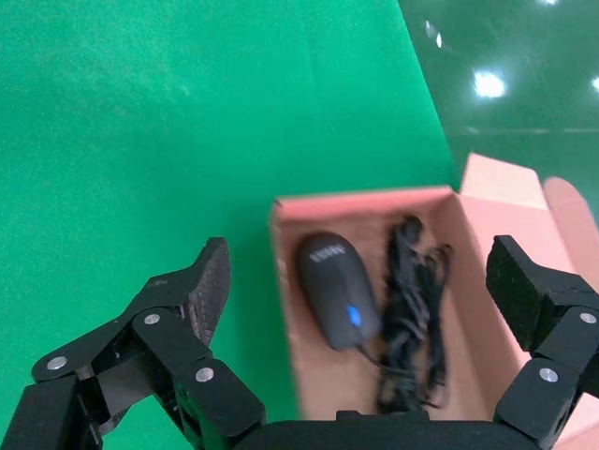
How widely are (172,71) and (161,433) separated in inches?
12.97

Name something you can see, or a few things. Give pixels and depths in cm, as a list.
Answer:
- mouse (338, 292): 31.8 cm

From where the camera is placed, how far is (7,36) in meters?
0.403

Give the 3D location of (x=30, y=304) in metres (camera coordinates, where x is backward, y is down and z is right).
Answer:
(-0.312, 0.058, -0.195)

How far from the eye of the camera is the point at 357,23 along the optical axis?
0.509m

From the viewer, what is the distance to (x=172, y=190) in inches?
14.59

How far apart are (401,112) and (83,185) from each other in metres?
0.332

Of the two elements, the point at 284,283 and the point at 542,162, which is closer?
the point at 284,283

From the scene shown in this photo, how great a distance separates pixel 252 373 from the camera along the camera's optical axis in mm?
318

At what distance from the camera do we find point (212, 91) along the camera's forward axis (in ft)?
1.387

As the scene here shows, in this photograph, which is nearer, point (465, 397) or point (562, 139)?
point (465, 397)

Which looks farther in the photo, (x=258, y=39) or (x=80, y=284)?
(x=258, y=39)

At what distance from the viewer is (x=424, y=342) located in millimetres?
338

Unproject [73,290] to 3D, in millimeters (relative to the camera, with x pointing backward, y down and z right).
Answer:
(-322, 49, -169)

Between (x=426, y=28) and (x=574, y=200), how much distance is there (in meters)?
0.296

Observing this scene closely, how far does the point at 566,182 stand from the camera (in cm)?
47.1

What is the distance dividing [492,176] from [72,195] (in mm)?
393

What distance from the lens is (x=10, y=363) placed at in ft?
0.967
